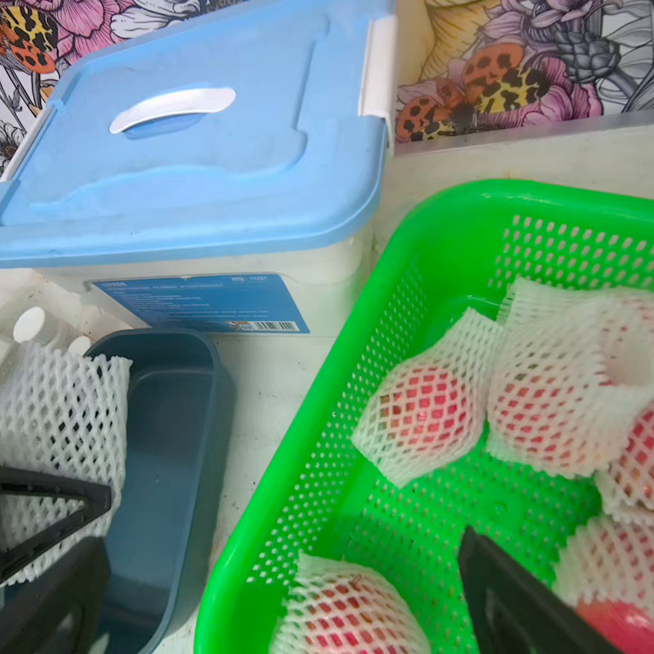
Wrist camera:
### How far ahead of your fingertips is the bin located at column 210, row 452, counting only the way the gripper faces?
approximately 16.4 cm

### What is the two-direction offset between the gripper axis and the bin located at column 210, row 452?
left 6.1 cm / down 11.9 cm

